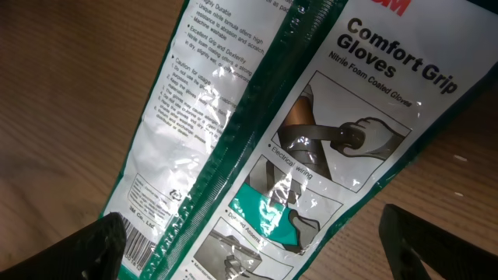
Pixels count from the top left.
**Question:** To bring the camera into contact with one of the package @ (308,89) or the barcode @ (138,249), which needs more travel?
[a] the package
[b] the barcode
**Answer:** b

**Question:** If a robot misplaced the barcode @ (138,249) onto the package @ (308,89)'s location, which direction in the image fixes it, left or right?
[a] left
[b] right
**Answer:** a

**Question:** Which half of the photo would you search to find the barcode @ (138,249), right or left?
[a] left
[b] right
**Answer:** a

